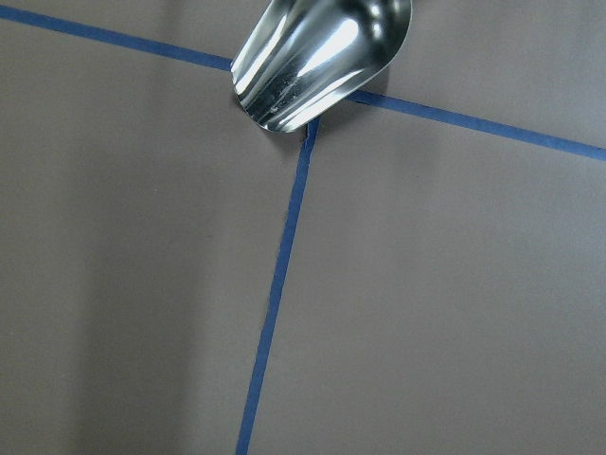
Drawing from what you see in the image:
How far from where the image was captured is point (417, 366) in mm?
375

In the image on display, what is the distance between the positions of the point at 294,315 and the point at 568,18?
0.341 m

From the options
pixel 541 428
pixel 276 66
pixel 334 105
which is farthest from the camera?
pixel 541 428

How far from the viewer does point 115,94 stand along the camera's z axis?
13.68 inches

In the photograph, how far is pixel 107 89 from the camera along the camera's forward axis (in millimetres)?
347

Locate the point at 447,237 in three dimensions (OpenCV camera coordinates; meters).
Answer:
(0.121, 0.010, 0.371)

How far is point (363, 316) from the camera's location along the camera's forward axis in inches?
14.55

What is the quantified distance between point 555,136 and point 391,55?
0.543 feet

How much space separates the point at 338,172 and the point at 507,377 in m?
0.231

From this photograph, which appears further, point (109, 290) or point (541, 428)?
point (541, 428)

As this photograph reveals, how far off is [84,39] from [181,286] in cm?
21.0

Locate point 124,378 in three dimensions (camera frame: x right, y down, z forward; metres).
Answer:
(-0.147, 0.125, 0.359)

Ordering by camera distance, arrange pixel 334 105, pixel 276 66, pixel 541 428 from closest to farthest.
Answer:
1. pixel 276 66
2. pixel 334 105
3. pixel 541 428

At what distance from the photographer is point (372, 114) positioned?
0.362 meters

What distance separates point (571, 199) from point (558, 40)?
0.135m

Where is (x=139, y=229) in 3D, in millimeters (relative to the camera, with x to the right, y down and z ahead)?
(-133, 3, 354)

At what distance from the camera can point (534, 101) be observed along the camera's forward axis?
1.215 ft

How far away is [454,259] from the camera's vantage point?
372 mm

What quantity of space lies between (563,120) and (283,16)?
25.0cm

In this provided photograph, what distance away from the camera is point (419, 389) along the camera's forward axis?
376 millimetres

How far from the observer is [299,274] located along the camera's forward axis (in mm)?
364

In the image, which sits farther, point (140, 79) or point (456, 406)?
point (456, 406)

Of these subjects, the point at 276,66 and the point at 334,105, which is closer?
the point at 276,66
